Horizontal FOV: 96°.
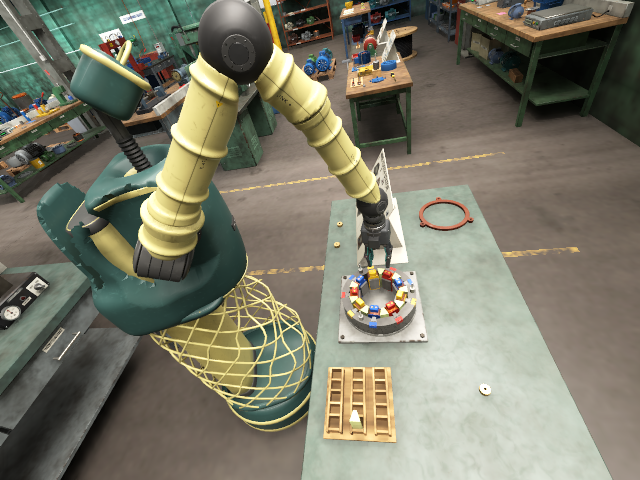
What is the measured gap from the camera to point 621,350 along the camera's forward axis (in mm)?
1471

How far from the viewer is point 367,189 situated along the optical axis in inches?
28.24

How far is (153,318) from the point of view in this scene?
903 millimetres

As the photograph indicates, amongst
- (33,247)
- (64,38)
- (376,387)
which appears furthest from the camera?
(64,38)

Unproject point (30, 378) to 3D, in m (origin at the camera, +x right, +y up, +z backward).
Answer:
(-1.195, -0.572, -1.202)

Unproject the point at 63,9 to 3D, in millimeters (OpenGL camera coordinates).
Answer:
(-9233, 8297, -10484)

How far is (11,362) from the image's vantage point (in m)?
1.136

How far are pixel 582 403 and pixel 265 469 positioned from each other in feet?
5.024

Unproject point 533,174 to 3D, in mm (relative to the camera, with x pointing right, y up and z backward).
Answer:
(1903, 584, -2595)

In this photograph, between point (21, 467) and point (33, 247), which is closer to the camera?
point (21, 467)

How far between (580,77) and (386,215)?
384.2 centimetres

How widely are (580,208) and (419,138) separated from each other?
5.984ft

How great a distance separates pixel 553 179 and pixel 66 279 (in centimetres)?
350.4

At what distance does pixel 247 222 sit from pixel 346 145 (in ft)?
8.274

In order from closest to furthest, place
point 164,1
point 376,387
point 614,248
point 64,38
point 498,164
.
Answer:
point 376,387 → point 614,248 → point 498,164 → point 164,1 → point 64,38

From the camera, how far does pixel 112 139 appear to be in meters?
6.554

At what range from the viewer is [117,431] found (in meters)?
1.722

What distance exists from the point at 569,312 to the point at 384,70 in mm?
2869

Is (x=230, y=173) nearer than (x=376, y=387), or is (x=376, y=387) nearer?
(x=376, y=387)

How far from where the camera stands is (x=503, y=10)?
12.151 feet

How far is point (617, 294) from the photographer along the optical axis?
1676mm

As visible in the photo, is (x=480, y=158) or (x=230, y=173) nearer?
(x=480, y=158)

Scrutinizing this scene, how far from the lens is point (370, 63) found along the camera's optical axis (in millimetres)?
3607
